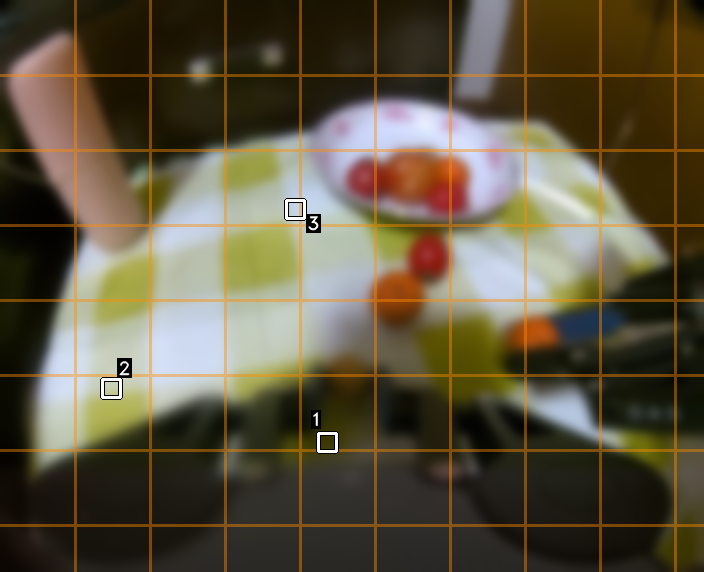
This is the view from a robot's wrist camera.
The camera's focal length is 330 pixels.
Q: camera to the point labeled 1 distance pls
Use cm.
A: 16.4
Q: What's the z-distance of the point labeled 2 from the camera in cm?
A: 16.8
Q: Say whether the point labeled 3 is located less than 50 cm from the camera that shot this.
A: yep
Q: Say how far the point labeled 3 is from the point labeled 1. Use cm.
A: 18.1
